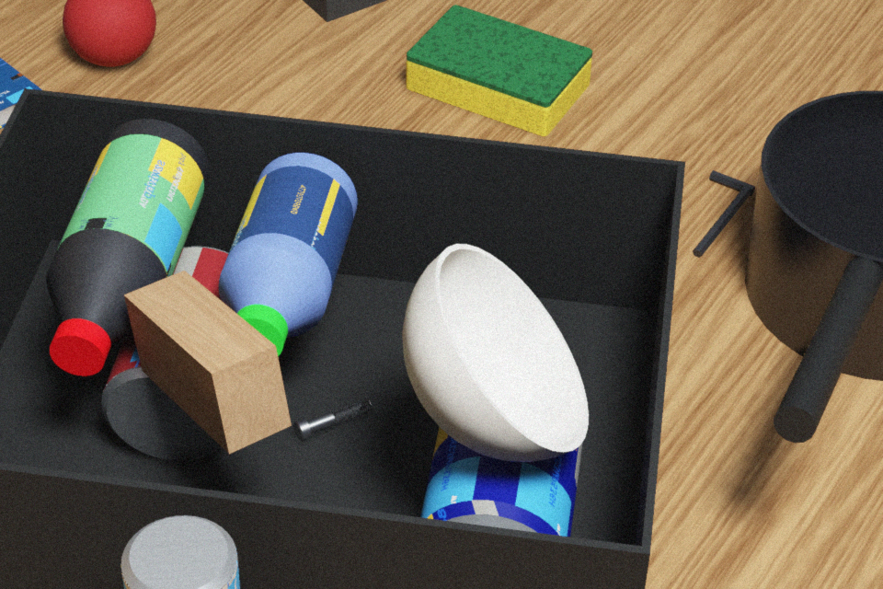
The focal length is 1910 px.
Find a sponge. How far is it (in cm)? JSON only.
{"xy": [498, 70], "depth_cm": 132.9}
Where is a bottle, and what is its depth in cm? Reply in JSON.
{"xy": [122, 236], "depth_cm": 104.6}
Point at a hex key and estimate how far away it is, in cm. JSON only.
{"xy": [728, 213], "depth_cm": 126.1}
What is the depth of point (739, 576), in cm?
104.3
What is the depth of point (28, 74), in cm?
136.7
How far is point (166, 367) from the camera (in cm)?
100.1
